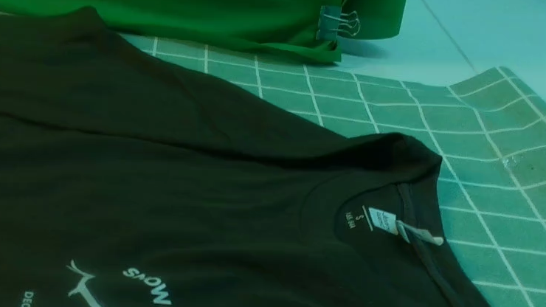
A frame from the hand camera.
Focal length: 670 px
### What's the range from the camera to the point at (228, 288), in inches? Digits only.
14.4

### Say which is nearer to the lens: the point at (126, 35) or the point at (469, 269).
point at (469, 269)

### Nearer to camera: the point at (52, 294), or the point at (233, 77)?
point at (52, 294)

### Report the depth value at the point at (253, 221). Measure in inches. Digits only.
16.7

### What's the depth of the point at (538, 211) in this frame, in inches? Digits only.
19.8

